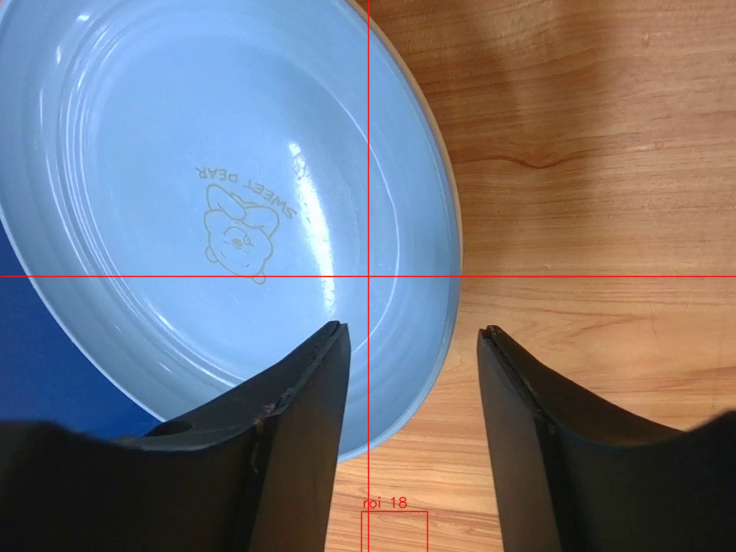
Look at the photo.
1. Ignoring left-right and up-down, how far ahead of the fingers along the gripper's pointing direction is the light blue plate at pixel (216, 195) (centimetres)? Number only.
6.7
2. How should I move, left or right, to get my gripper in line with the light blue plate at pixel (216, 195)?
left
